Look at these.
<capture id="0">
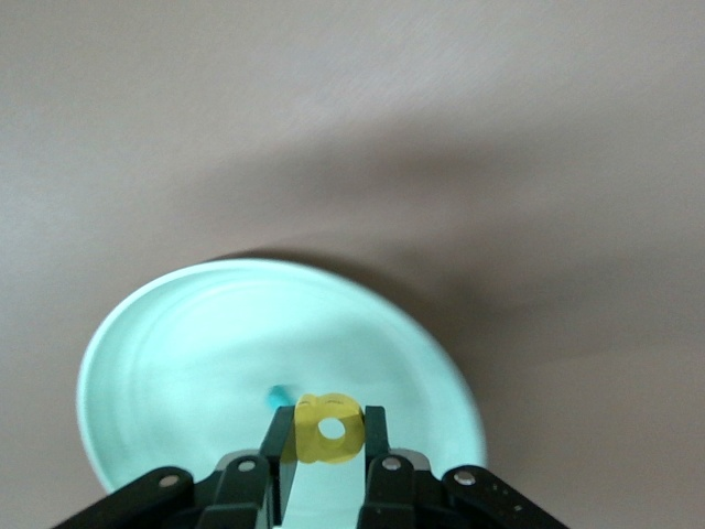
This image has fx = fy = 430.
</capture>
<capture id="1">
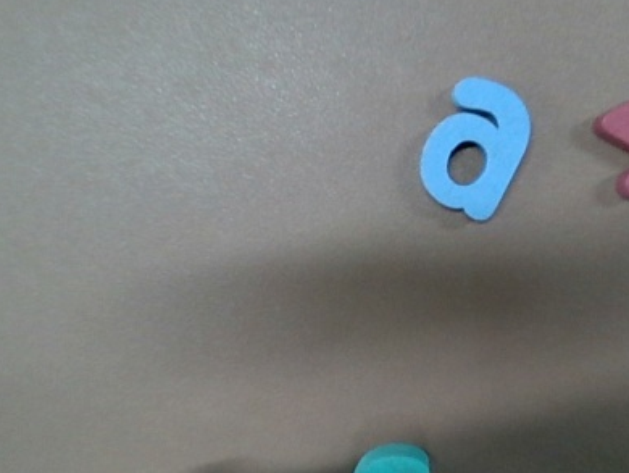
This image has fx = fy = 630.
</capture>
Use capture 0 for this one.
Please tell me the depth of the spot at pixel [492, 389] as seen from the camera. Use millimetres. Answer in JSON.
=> {"result_mm": 207}
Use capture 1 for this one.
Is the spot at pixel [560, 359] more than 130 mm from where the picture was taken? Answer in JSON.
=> {"result": true}
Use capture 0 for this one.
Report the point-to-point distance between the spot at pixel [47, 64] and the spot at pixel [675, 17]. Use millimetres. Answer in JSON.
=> {"result_mm": 250}
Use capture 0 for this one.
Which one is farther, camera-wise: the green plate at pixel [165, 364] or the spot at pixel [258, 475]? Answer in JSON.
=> {"result": "green plate at pixel [165, 364]"}
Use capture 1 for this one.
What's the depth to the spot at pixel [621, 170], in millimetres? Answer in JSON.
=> {"result_mm": 163}
